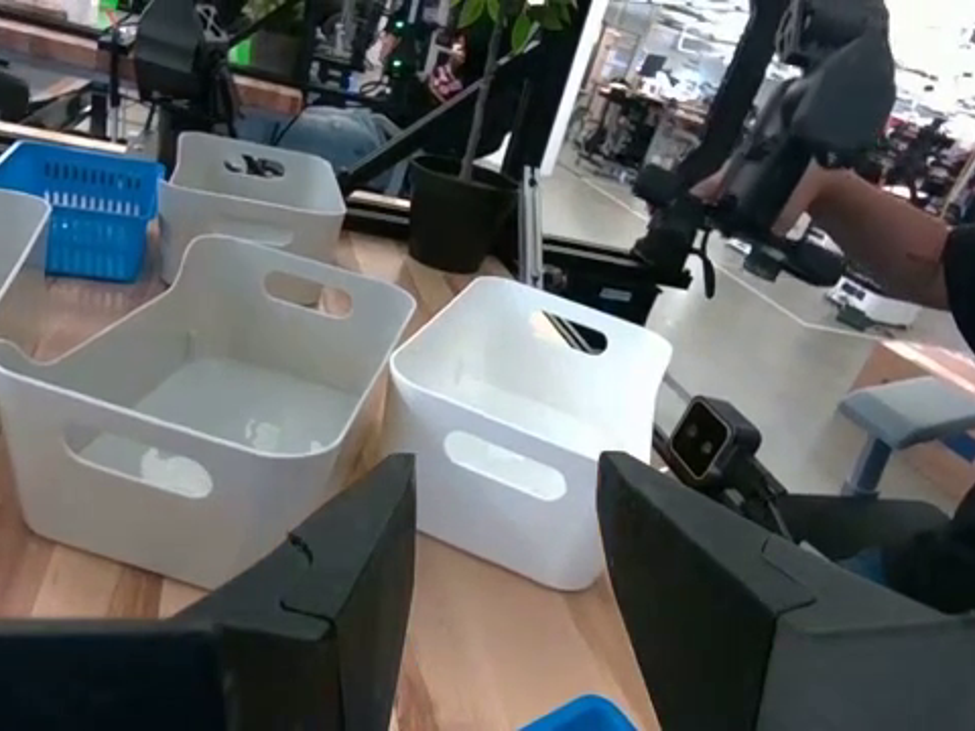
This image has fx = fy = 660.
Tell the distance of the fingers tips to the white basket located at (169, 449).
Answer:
170 millimeters in a straight line.
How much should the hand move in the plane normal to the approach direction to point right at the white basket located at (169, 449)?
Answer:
You'd move 114 millimeters to the left and 52 millimeters down.
